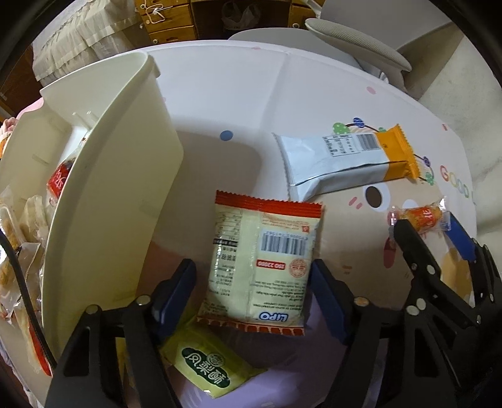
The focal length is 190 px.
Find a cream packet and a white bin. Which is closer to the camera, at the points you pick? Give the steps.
Cream packet: pixel (260, 263), depth ≈ 10.9 cm
White bin: pixel (104, 201), depth ≈ 6.6 cm
Depths: 6.6 < 10.9
Answer: white bin
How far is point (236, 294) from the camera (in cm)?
10.5
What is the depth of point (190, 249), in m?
0.126
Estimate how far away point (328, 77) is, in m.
0.161
